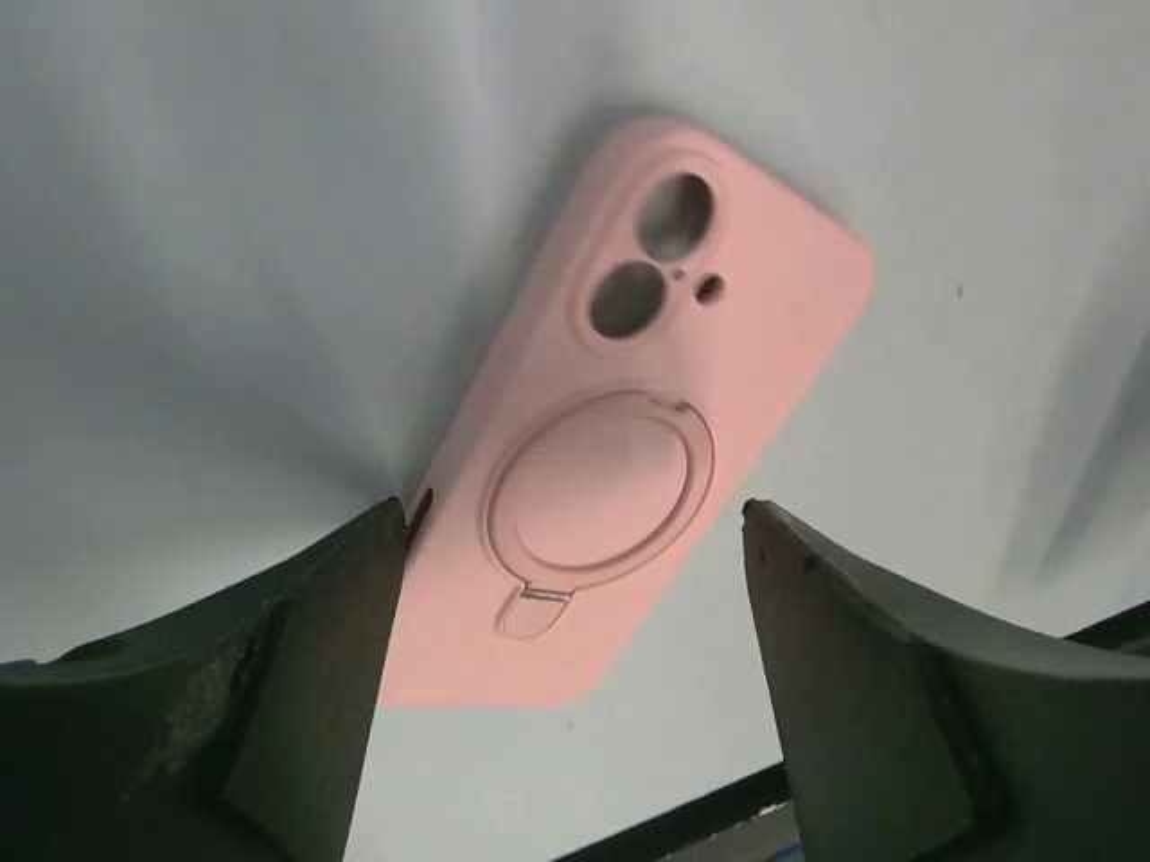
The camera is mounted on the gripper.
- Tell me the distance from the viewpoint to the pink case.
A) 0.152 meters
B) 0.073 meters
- A
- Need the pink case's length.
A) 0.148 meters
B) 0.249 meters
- A
